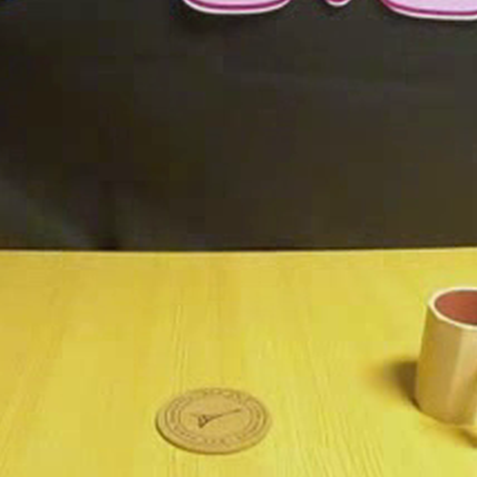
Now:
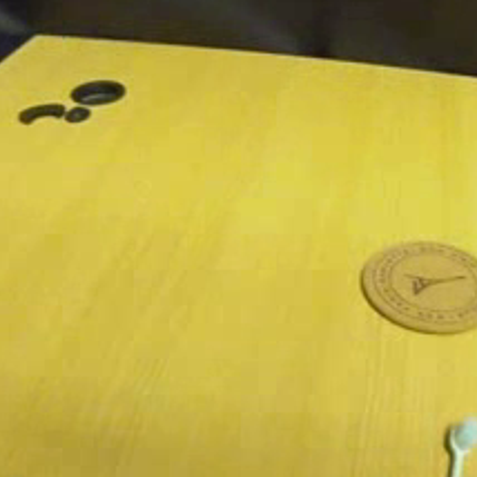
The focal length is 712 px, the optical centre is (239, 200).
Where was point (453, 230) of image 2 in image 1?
[230, 375]
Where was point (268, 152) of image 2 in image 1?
[68, 330]
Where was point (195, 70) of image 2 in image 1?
[3, 270]
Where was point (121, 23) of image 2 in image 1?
out of view
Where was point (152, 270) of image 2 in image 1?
out of view
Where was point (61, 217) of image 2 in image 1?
out of view
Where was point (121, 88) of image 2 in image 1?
out of view
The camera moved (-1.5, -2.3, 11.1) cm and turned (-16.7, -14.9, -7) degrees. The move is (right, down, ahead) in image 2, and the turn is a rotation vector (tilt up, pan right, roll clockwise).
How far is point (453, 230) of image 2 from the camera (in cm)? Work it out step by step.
Match in image 1: (230, 375)
Lens distortion: too large to triangulate
Depth by eye ≈ 48.8 cm
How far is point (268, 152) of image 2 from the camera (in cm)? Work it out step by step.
Match in image 1: (68, 330)
Lens distortion: too large to triangulate
Depth by eye ≈ 57.4 cm
